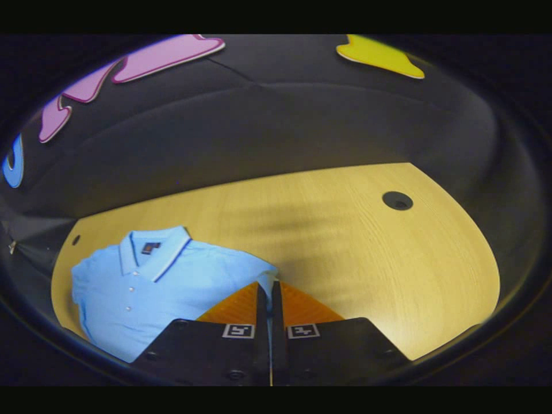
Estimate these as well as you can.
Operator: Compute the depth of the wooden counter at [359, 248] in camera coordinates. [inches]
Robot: 9.4 inches
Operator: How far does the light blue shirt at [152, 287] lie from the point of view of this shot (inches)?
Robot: 8.5 inches
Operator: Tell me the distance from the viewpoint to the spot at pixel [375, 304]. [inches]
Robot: 6.8 inches
